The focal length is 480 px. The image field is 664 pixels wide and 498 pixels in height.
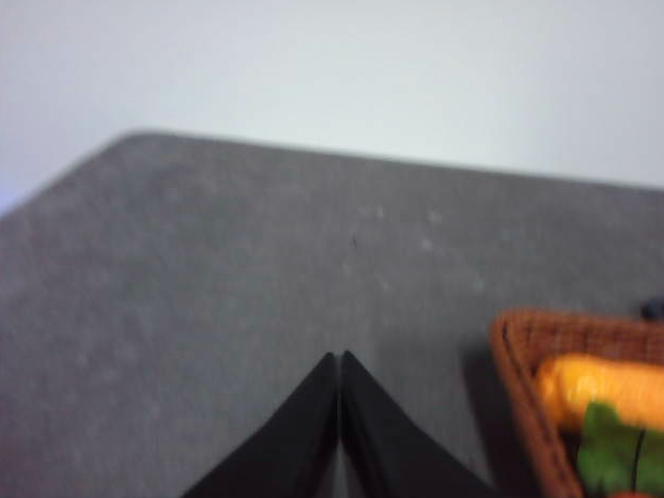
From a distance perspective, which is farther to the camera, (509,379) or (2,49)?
(2,49)

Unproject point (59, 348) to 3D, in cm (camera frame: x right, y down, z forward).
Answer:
(-18.7, 6.9, 34.2)

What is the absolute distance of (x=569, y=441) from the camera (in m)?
0.266

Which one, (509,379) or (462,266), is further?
(462,266)

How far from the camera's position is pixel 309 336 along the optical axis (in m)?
0.377

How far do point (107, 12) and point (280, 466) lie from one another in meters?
0.766

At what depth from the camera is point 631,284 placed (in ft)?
1.615

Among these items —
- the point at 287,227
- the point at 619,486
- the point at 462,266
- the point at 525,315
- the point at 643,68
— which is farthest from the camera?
the point at 643,68

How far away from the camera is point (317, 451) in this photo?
3.24 inches

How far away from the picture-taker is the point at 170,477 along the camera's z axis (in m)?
0.267

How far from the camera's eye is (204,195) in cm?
57.7

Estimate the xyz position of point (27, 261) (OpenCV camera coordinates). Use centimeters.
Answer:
(-26.1, 1.1, 42.6)

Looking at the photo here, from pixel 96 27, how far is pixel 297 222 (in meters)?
0.432

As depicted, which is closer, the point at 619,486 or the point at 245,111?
the point at 619,486

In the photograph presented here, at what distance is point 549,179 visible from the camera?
29.67 inches

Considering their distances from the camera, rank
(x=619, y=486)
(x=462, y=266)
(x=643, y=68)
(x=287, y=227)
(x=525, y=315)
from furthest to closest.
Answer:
(x=643, y=68)
(x=287, y=227)
(x=462, y=266)
(x=525, y=315)
(x=619, y=486)

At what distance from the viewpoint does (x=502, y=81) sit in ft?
2.290

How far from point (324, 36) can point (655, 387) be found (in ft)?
1.928

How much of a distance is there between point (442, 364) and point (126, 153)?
522mm

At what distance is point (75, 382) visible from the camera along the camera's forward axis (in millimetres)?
318

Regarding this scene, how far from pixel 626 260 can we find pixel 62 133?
2.622 ft

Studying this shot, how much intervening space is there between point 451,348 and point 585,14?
1.755 ft

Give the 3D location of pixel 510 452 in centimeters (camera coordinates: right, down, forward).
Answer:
(11.0, 12.6, 29.9)
